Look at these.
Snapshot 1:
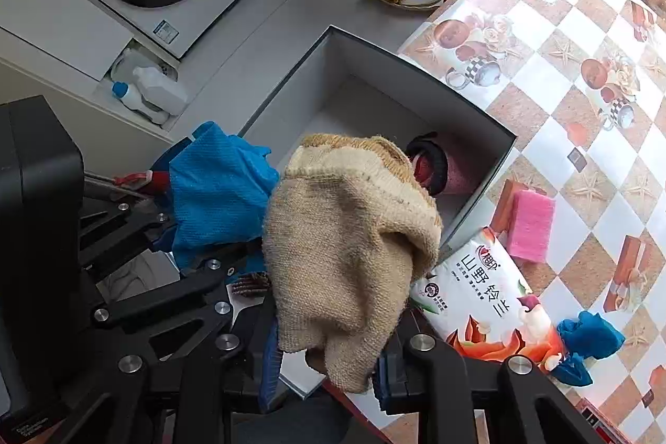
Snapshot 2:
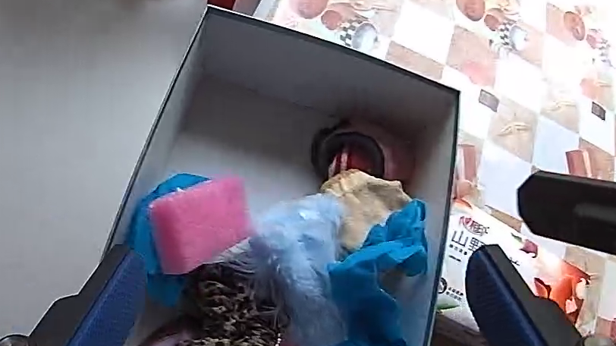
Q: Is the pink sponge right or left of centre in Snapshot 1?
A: right
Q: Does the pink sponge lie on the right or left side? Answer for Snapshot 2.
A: left
